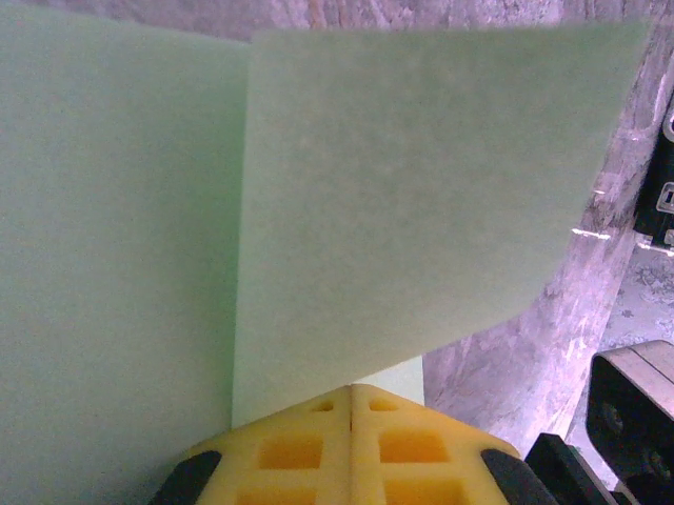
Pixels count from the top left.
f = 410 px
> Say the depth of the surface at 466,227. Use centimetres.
That's 8 cm.
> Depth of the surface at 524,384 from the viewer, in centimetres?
Looks like 25 cm.
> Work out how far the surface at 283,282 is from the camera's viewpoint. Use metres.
Around 0.06 m.
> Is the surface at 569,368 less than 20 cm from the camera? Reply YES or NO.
NO
